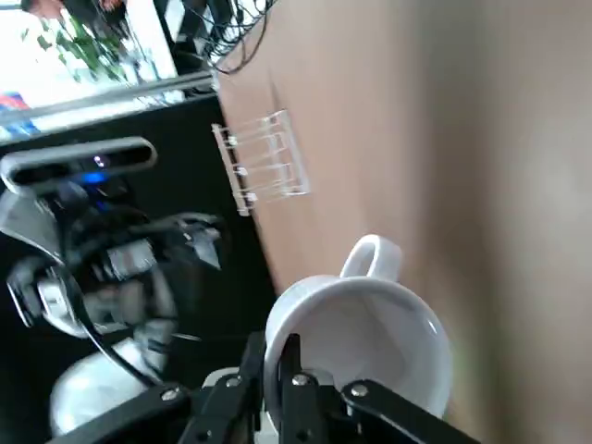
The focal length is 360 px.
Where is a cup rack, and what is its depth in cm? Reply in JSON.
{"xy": [262, 157], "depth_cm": 116.9}
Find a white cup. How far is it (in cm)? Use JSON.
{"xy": [364, 327], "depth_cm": 17.9}
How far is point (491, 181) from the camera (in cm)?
49.5
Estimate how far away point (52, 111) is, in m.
1.247
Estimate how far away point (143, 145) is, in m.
0.294
